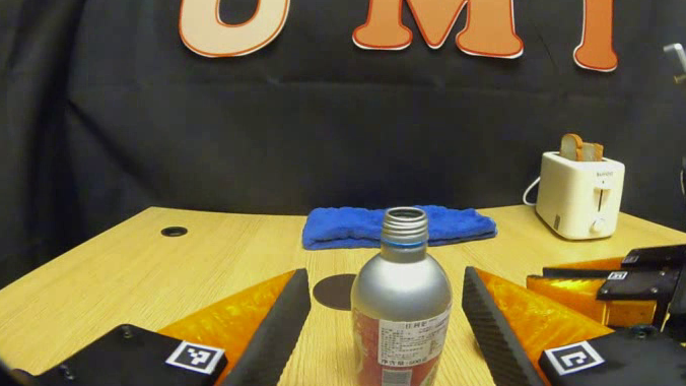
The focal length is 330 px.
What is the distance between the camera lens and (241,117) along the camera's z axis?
1.989 ft

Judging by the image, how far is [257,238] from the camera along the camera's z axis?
1.839 feet

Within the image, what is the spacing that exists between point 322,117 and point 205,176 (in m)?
0.291

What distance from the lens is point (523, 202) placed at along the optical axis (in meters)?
0.678

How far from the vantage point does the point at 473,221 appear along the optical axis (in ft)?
1.796

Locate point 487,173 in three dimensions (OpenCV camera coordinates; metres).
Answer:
(0.311, -0.041, 0.651)

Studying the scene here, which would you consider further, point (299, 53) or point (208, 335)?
point (299, 53)

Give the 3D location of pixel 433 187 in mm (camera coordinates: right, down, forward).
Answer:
(188, -10, 659)

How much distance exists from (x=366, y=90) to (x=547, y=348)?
22.59 inches

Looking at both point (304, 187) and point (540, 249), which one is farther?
point (304, 187)

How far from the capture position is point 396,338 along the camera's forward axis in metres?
0.174

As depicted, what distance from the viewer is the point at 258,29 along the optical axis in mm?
545

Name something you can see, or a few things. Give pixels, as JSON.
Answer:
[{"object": "water bottle", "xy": [400, 320]}]

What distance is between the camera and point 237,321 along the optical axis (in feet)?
0.355

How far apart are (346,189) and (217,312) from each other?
54.9 cm

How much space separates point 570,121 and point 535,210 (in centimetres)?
24.6

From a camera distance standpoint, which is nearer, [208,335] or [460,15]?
[208,335]

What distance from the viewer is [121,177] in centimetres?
65.6
